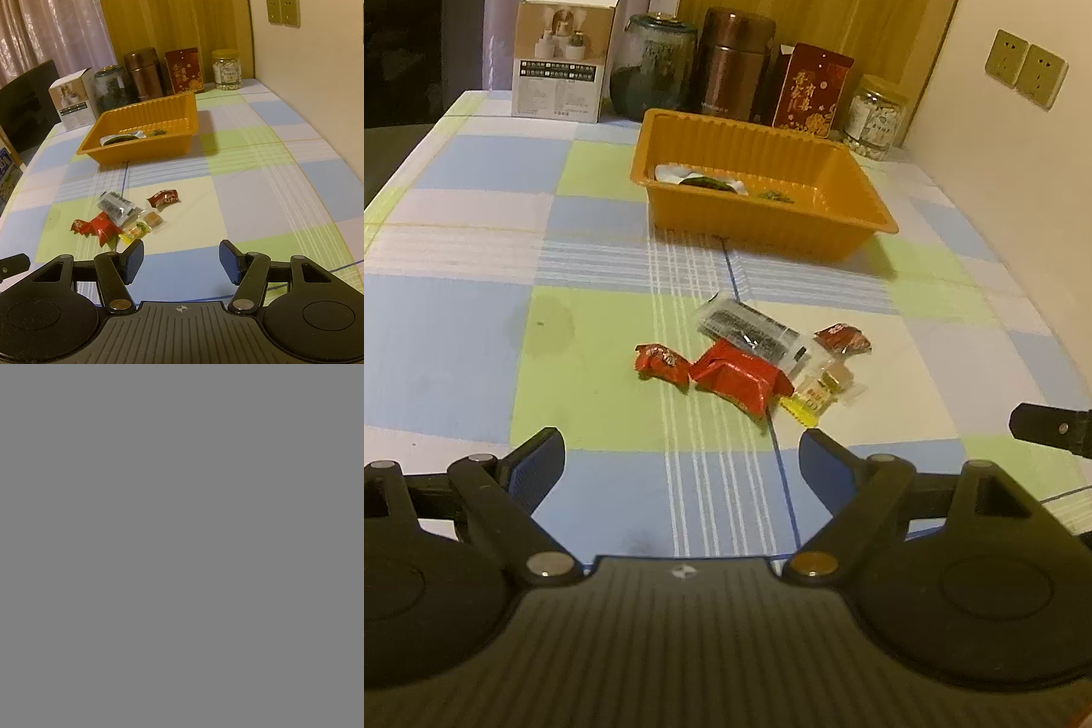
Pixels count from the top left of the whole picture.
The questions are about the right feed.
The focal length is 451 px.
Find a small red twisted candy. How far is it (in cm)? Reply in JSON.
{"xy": [659, 361], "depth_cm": 31.1}
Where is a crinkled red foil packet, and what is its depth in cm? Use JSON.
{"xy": [738, 373], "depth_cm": 30.4}
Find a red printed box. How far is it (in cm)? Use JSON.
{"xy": [810, 89], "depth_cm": 63.4}
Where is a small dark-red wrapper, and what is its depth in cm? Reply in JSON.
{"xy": [843, 339], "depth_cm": 36.4}
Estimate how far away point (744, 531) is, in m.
0.250
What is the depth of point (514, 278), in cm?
36.1
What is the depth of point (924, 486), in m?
0.084
